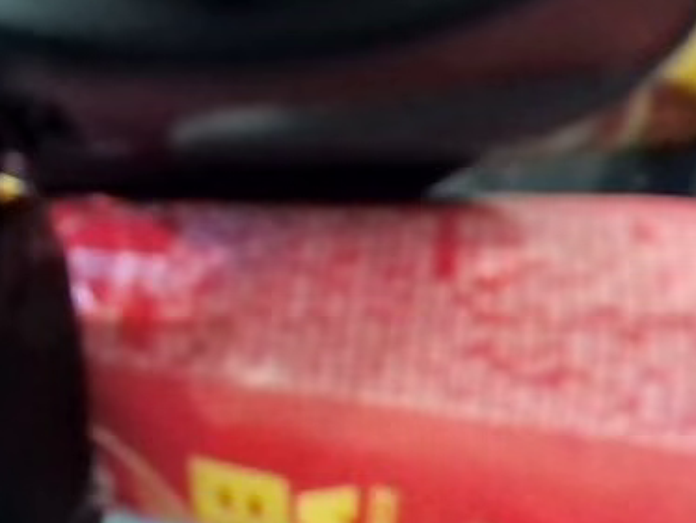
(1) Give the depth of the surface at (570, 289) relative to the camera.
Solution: 76 millimeters
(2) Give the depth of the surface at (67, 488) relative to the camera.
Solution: 67 millimeters
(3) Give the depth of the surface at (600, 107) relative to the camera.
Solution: 63 millimeters
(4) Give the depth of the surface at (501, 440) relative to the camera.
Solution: 69 millimeters
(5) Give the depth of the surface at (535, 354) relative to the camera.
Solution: 72 millimeters
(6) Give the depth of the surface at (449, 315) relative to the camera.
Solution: 74 millimeters
